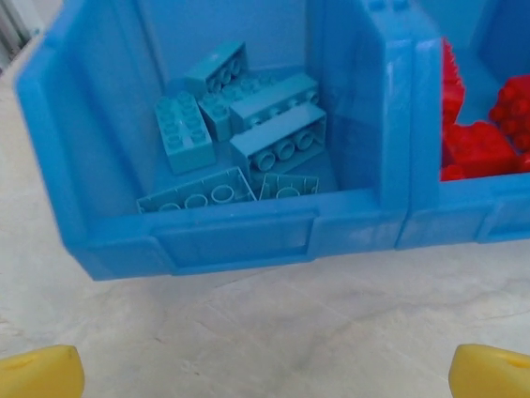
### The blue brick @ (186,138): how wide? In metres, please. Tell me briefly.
The true width of the blue brick @ (186,138) is 0.03 m.

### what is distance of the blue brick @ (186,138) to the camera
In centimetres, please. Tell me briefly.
Seen from the camera, the blue brick @ (186,138) lies at a depth of 25 cm.

